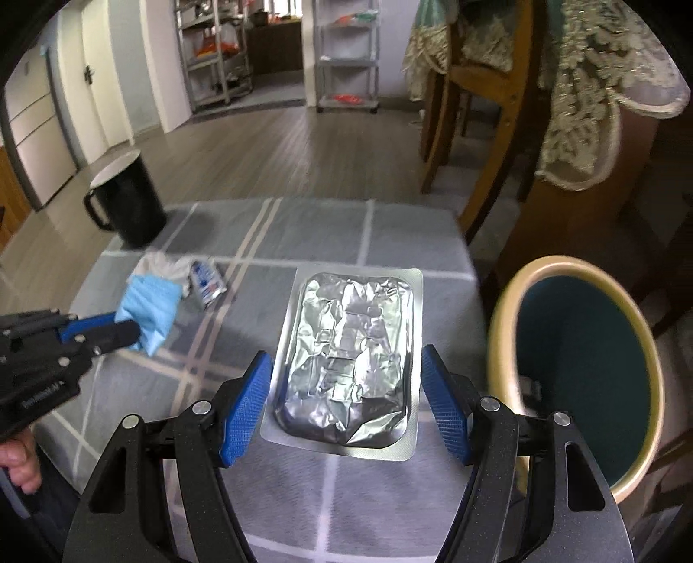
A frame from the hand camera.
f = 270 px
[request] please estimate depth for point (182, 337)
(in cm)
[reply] 20.9 cm
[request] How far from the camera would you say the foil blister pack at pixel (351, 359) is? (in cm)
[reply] 11.3 cm
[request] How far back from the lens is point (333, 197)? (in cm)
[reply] 72.7 cm
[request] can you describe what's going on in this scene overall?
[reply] a black gripper with blue pads is around a shiny silver foil pack over a grey table, while another gripper on the left holds a light blue cloth or tissue. a black mug is near the far left edge of the table and an open bin stands on the right. behind them there's a wooden floor, a wooden chair and some metal shelves.
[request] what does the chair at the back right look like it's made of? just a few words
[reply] brown wood
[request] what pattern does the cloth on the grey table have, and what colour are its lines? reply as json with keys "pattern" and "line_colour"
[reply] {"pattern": "plaid", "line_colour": "whitish"}
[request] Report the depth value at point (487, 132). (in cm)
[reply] 119.7 cm
